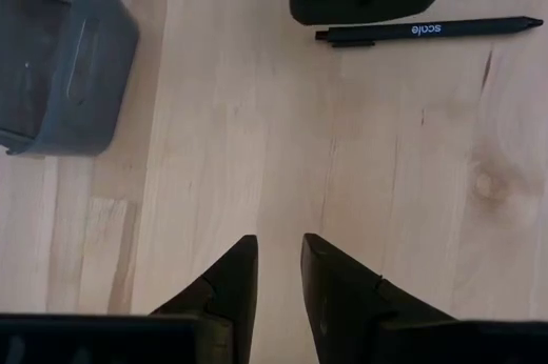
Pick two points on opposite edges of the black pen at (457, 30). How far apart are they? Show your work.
Physical size ≈ 14.3 cm
Opposite edges: (316, 39), (539, 26)
Size in the image = sqrt((539 - 316)^2 + (39 - 26)^2) = 223 px
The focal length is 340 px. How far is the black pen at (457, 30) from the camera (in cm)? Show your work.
Depth = focal length * physical size / size in the image = 340 * 14.3 / 223 = 21.8 cm
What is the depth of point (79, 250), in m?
0.281
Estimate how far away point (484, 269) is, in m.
0.226
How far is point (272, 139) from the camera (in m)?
0.254
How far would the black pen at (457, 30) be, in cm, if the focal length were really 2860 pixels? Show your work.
Depth = focal length * physical size / size in the image = 2860 * 14.3 / 223 = 183.4 cm
